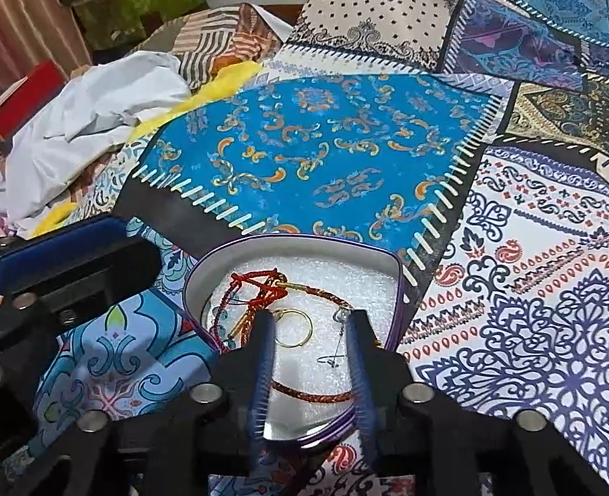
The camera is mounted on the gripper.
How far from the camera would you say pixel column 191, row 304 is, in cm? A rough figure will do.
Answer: 16
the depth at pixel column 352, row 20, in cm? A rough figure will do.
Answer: 43
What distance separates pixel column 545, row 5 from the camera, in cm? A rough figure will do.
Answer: 43
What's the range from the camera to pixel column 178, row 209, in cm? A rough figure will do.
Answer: 23
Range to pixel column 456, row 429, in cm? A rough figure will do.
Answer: 7
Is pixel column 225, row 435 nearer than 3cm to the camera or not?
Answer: No
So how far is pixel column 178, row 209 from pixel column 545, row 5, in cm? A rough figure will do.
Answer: 64
